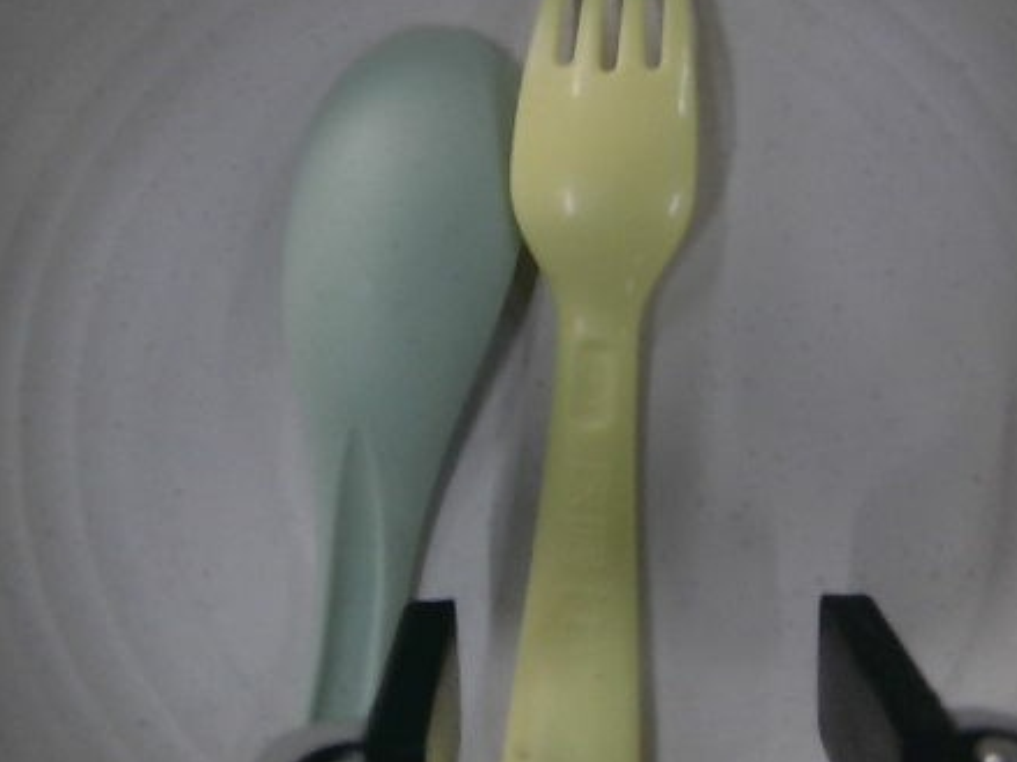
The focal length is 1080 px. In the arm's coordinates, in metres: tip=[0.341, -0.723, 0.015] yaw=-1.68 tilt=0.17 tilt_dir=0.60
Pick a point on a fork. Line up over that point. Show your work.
Fork: at (598, 244)
Spot straight below the gripper: (636, 657)
Error right in the image ≈ -0.003 m
Error up in the image ≈ 0.061 m
Image right, in the arm's axes = (cos(yaw), sin(yaw)) = (cos(-1.68), sin(-1.68)) = (-0.109, -0.994)
Image up, in the arm's axes = (-sin(yaw), cos(yaw)) = (0.994, -0.109)
Move = error right × image right + error up × image up = -0.003 × (-0.109, -0.994) + 0.061 × (0.994, -0.109) = (0.061, -0.004) m
Goal = tip + move = (0.341, -0.723) + (0.061, -0.004) = (0.402, -0.727) m
Distance to move = √(0.061² + (-0.004)²) = 0.061 m
Already lined up (within 0.02 m)? 0.061 ≥ 0.02, so no
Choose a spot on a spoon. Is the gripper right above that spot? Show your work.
Spoon: at (388, 244)
Spot straight below the gripper: (636, 657)
Error right in the image ≈ -0.033 m
Error up in the image ≈ 0.062 m
Image right, in the arm's axes = (cos(yaw), sin(yaw)) = (cos(-1.68), sin(-1.68)) = (-0.109, -0.994)
Image up, in the arm's axes = (-sin(yaw), cos(yaw)) = (0.994, -0.109)
Move = error right × image right + error up × image up = -0.033 × (-0.109, -0.994) + 0.062 × (0.994, -0.109) = (0.065, 0.026) m
Goal = tip + move = (0.341, -0.723) + (0.065, 0.026) = (0.406, -0.697) m
Distance to move = √(0.065² + 0.026²) = 0.070 m
Lined up (within 0.02 m)? 0.070 ≥ 0.02, so no
